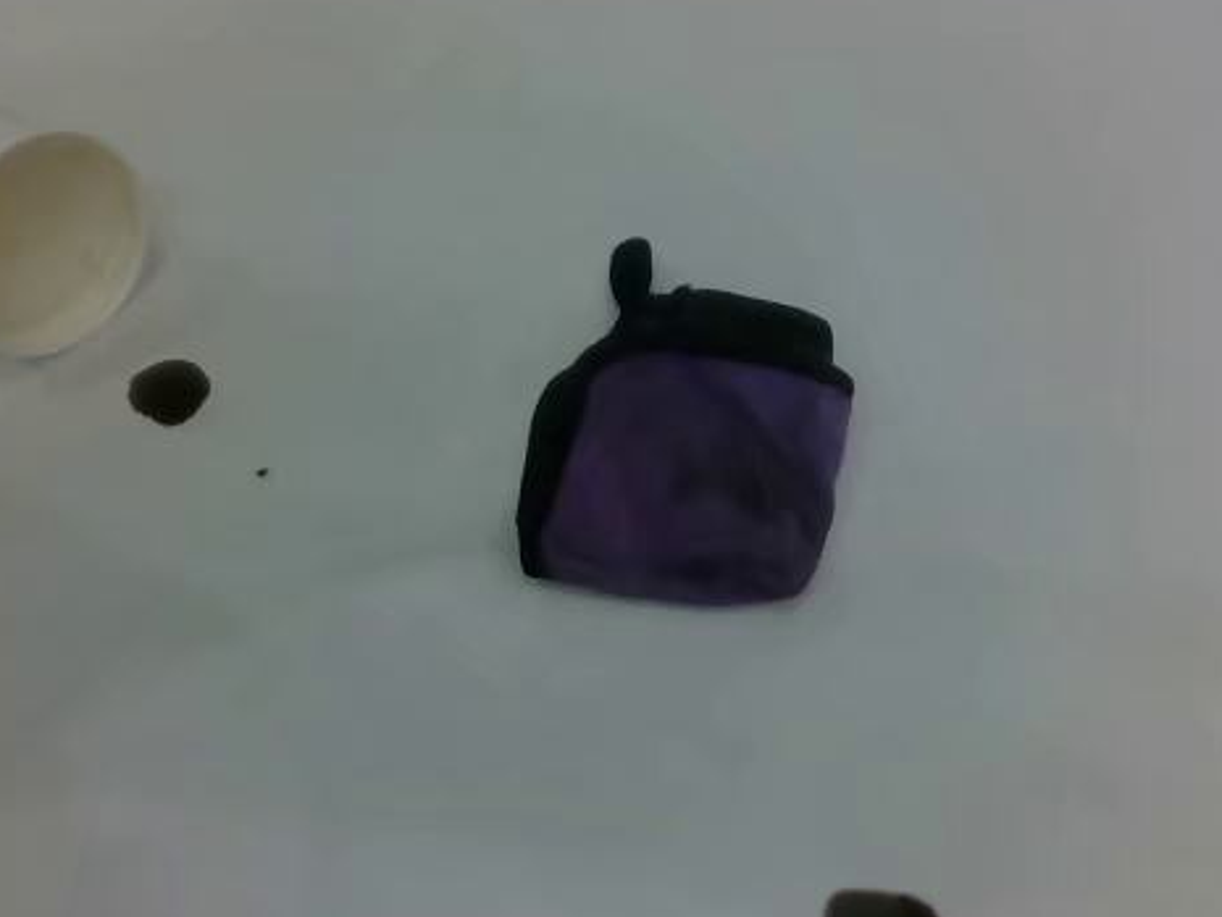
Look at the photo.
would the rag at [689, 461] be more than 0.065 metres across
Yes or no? Yes
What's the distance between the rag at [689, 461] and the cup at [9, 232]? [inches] Around 10.9 inches, point to point.
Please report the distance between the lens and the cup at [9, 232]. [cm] Its depth is about 61.6 centimetres.
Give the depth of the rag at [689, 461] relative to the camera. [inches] Somewhere near 22.1 inches.
